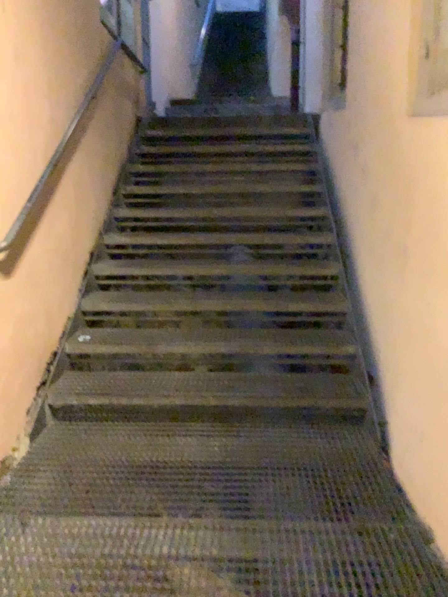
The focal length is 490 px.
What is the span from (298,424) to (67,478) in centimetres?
111

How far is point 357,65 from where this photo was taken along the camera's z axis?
10.9 ft

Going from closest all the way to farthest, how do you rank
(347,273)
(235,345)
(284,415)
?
(284,415), (235,345), (347,273)

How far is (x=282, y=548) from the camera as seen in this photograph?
1658mm

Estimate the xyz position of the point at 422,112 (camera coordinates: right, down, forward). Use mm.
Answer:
(847, -765, 2090)

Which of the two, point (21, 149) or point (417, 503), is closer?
point (417, 503)

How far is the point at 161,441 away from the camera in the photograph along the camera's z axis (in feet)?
7.67

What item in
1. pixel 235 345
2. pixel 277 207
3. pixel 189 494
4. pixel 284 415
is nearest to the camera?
pixel 189 494

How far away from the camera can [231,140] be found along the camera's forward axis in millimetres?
4641

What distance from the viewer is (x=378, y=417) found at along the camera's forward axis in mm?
2461

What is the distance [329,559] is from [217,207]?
260 centimetres

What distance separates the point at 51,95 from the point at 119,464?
1.99m

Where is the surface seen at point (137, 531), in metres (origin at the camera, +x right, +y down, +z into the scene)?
(-0.30, 0.85, 1.75)

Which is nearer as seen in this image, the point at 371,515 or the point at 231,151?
the point at 371,515

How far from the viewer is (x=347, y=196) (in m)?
3.48

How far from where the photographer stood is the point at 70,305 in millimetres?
2934

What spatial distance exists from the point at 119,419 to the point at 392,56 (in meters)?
2.32

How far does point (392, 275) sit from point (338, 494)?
3.69 feet

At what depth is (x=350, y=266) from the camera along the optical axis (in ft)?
11.2

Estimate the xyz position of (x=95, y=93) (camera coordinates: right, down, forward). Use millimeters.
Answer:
(-914, -1427, 3531)

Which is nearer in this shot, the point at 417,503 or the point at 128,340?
the point at 417,503

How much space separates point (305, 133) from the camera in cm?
477

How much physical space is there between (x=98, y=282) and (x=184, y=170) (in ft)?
4.70
